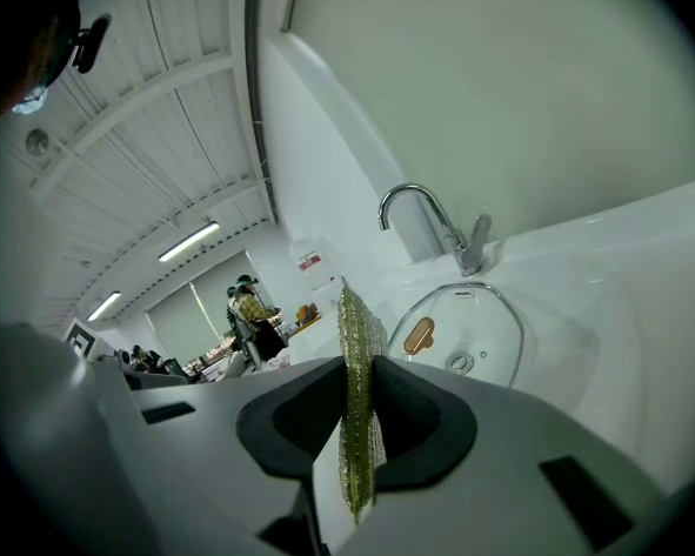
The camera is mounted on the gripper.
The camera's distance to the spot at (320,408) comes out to 7.9 centimeters.
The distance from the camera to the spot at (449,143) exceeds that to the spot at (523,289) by 17.9 centimeters.
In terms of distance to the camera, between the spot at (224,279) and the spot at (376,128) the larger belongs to the spot at (224,279).
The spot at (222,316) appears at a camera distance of 356.3 centimeters.
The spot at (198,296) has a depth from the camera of 339.8 centimeters.
